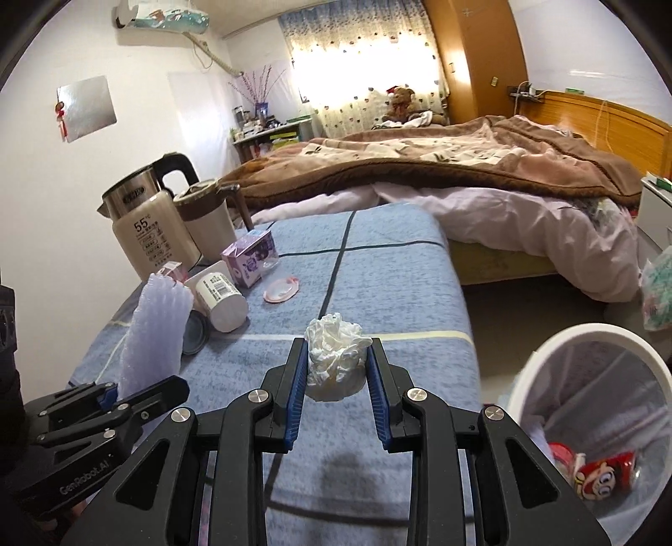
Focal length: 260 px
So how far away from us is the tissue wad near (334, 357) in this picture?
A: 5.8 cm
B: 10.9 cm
B
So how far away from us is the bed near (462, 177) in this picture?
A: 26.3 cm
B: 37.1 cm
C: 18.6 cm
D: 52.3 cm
D
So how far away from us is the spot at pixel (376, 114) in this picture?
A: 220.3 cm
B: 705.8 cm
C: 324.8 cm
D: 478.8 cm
A
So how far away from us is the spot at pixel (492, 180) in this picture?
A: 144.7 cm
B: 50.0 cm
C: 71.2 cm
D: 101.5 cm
B
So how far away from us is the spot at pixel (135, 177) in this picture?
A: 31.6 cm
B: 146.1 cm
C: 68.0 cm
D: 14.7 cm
A
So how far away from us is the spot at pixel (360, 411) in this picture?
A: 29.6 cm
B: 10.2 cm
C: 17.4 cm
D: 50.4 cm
C
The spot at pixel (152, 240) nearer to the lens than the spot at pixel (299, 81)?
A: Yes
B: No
A
